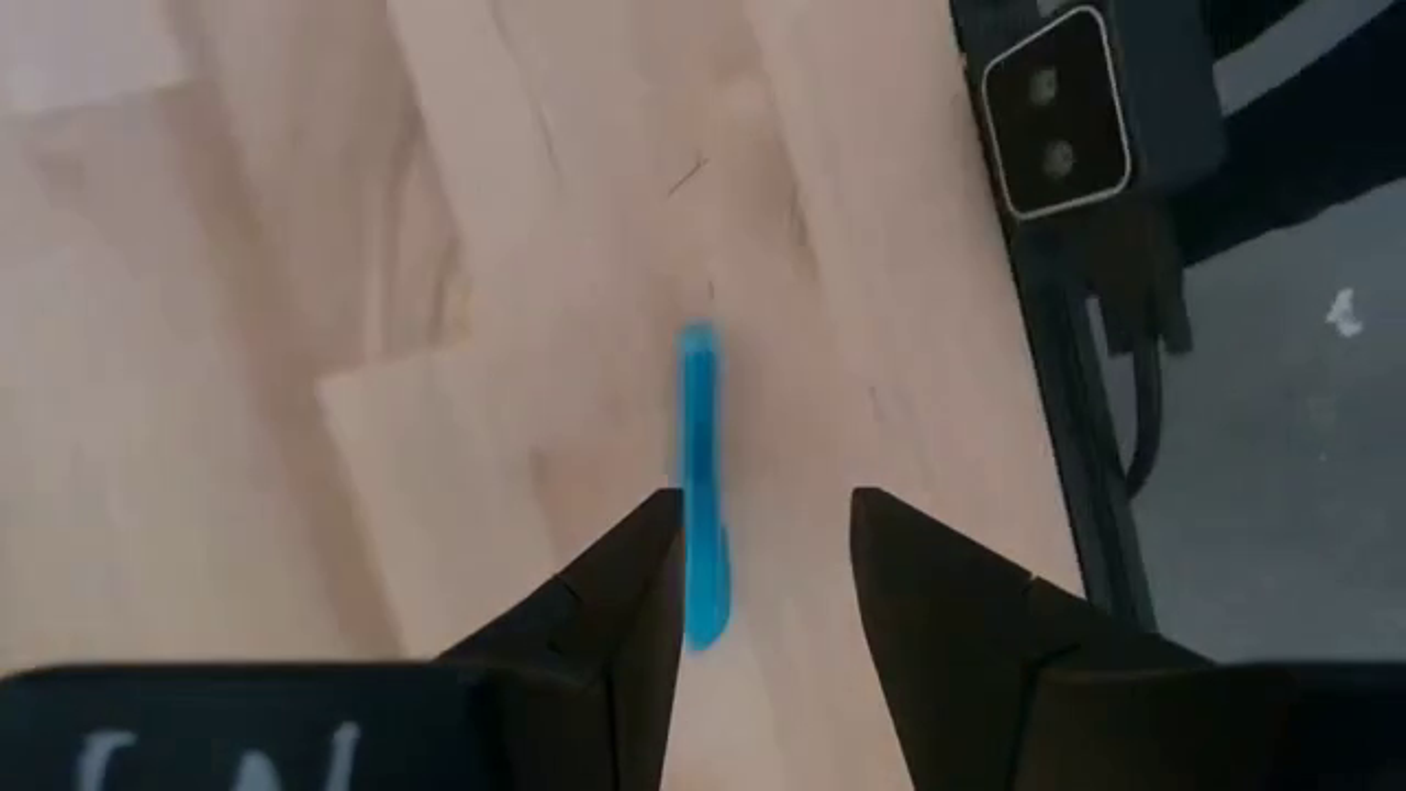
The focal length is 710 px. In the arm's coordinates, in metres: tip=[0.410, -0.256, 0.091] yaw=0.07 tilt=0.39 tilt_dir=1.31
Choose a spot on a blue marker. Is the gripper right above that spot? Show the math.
Blue marker: at (701, 488)
Where the gripper would land: (704, 479)
Error right in the image ≈ 0.000 m
Error up in the image ≈ -0.003 m
Image right, in the arm's axes = (cos(yaw), sin(yaw)) = (cos(0.07), sin(0.07)) = (0.998, 0.070)
Image up, in the arm's axes = (-sin(yaw), cos(yaw)) = (-0.070, 0.998)
Move = error right × image right + error up × image up = 0.000 × (0.998, 0.070) + (-0.003) × (-0.070, 0.998) = (0.000, -0.003) m
Target = tip + move = (0.410, -0.256) + (0.000, -0.003) = (0.410, -0.259) m
Distance to move = √(0.000² + (-0.003)²) = 0.003 m
Lined up (within 0.02 m)? 0.003 < 0.02, so yes
